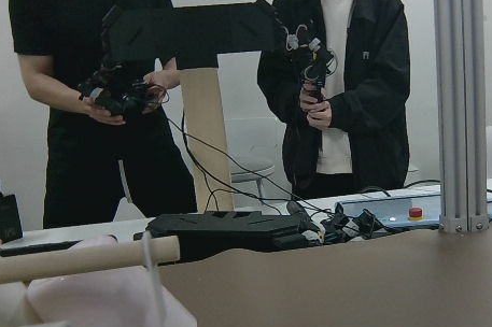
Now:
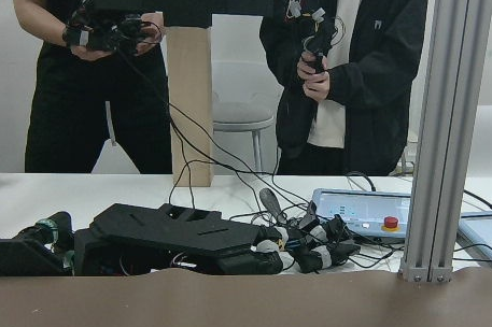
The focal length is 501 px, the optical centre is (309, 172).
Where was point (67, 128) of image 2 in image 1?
[82, 191]
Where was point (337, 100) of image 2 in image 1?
[340, 127]
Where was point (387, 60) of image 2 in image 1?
[379, 84]
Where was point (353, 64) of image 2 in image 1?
[350, 91]
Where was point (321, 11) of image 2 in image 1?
[316, 40]
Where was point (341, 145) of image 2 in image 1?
[349, 170]
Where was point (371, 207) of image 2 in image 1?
[392, 207]
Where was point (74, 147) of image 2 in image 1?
[92, 208]
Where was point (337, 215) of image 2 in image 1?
[365, 209]
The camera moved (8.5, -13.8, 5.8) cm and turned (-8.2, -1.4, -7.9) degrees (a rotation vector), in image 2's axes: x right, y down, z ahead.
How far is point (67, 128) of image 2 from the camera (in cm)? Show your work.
Same point in image 1: (82, 191)
Lens distortion: small
Corrected for the turn = (82, 191) rotated by (8.2, 1.4, 7.9) degrees = (99, 89)
Shift in y = 89 - 128 = -39 px
Pixels from centre = 89 - 172 = -83 px
Depth = (focal length * move down - pixels from centre * move ahead) / shift = (501 * (-13.8) - (-83) * 5.8) / (-39) = (-6913.8 - (-481.4)) / (-39) = -6432.4 / (-39) = 164.9 cm
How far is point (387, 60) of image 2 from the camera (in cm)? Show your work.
Same point in image 1: (379, 84)
Lens distortion: small
Corrected for the turn = (379, 84) rotated by (8.2, 1.4, 7.9) degrees = (411, 19)
Shift in y = 19 - 60 = -41 px
Pixels from centre = 19 - 172 = -153 px
Depth = (focal length * move down - pixels from centre * move ahead) / shift = (501 * (-13.8) - (-153) * 5.8) / (-41) = (-6913.8 - (-887.4)) / (-41) = -6026.4 / (-41) = 147.0 cm
